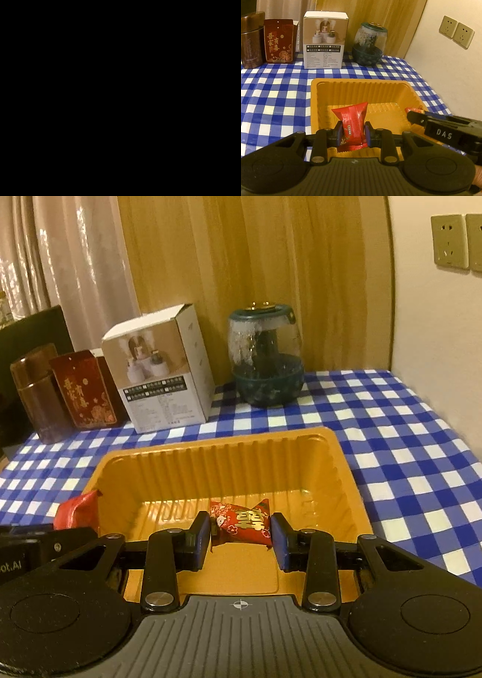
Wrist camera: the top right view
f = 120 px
| nearer to lens (the blue-and-white checked tablecloth at <266, 94> / the spot at <453, 42>) | the blue-and-white checked tablecloth at <266, 94> |
| the plain red snack packet at <353, 121> depth value | 5.8 inches |
| the spot at <339, 22> vs the spot at <434, 63> farther | the spot at <434, 63> |
| the spot at <319, 84> vs the spot at <335, 44> farther | the spot at <335, 44> |
| shallower of the spot at <377, 18> and the spot at <321, 147> | the spot at <321, 147> |
